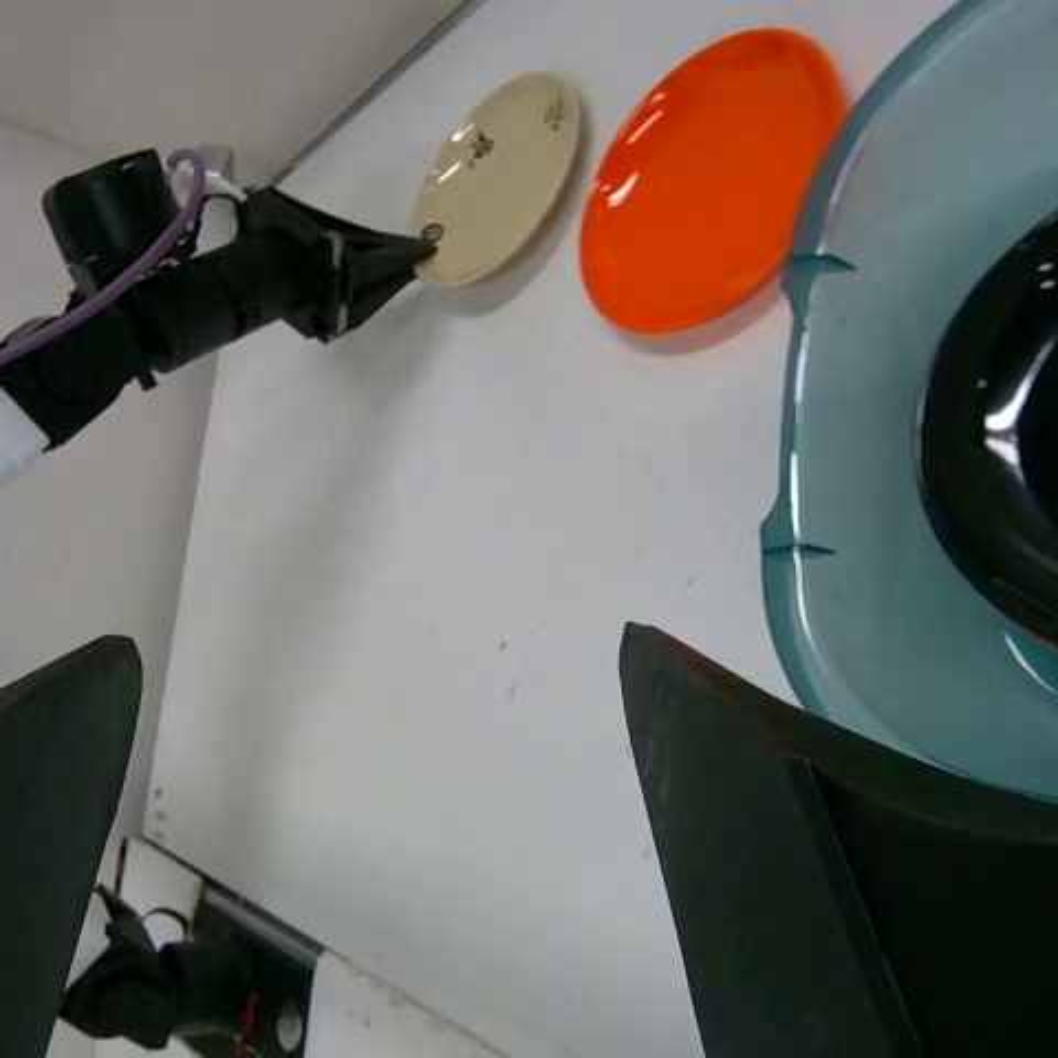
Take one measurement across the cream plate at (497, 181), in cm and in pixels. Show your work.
Real size ≈ 14.9 cm
Edges: (428, 281), (563, 79)
Size in pixels = √((563 - 428)² + (281 - 79)²) = 243 px
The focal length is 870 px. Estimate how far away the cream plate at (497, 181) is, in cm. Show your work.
Distance from the camera = focal length · real size / size in pixels = 870 · 14.9 / 243 = 53.3 cm
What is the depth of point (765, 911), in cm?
8.9
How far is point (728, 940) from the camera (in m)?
0.100
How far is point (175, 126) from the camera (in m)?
0.912
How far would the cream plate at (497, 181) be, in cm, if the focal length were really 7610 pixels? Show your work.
Distance from the camera = focal length · real size / size in pixels = 7610 · 14.9 / 243 = 466.6 cm
